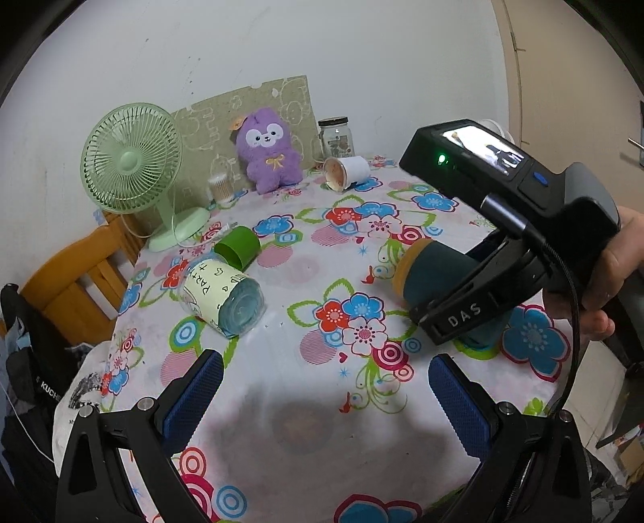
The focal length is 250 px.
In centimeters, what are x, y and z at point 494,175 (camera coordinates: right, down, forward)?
(7.5, -4.7, 8.4)

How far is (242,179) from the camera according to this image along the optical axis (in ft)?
1.989

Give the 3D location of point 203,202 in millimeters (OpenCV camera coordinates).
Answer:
(-327, -214, 593)

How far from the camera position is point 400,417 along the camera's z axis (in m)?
0.157

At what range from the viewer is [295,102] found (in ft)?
1.774

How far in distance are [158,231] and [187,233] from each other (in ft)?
0.377

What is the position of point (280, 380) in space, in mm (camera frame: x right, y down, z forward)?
(-37, 86, 199)

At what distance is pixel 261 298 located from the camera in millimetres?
259

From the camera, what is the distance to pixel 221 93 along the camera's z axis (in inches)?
17.69

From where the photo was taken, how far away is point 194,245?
0.430 meters

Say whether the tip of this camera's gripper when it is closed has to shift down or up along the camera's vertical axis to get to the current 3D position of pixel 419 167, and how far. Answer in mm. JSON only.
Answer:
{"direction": "up", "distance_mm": 94}

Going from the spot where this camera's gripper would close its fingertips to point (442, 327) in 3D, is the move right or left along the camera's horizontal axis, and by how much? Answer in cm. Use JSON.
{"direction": "right", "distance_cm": 7.1}

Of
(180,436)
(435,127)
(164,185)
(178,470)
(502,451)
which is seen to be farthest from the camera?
(164,185)

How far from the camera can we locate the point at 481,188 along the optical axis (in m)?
0.092

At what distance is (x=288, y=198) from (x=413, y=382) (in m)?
0.444

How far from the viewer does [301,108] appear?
0.556 metres

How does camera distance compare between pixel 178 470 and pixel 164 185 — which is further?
pixel 164 185

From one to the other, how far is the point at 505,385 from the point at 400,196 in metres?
0.363

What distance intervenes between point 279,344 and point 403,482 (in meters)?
0.164

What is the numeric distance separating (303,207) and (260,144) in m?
0.215

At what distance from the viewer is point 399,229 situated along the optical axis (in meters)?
0.337

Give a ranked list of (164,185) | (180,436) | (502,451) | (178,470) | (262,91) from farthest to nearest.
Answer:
(262,91)
(164,185)
(178,470)
(180,436)
(502,451)

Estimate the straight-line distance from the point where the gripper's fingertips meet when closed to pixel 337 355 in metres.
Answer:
0.085

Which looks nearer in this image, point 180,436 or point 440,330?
point 180,436

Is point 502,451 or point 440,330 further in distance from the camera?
point 440,330

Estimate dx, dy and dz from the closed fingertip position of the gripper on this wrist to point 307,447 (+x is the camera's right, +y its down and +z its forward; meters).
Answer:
(-0.012, 0.087, 0.021)

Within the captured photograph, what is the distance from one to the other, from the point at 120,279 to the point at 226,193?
0.418 m
